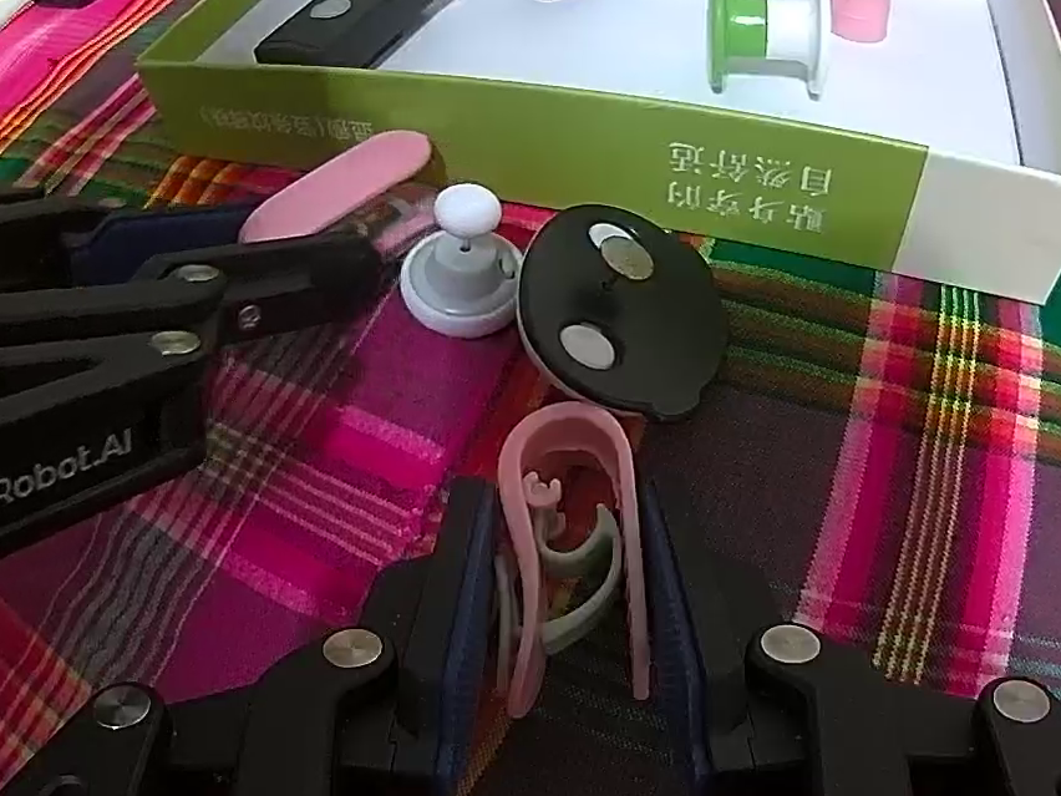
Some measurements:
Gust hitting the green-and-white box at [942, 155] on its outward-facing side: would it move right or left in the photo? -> Left.
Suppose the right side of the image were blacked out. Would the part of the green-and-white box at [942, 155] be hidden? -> Yes.
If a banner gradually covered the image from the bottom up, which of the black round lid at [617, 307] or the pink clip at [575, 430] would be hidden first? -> The pink clip.
